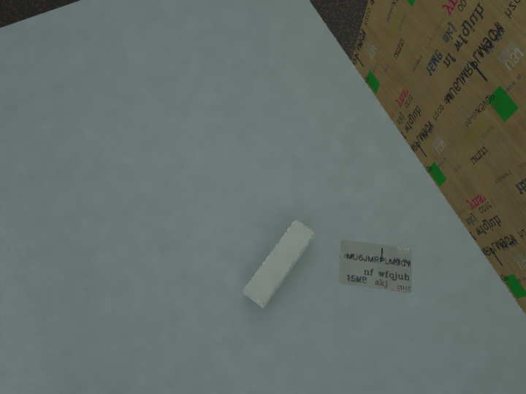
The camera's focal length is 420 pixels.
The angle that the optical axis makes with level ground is 69°.
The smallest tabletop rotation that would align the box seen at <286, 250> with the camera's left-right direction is 54°.
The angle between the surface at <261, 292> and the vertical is 90°.
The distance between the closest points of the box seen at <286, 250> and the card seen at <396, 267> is 0.035 metres.
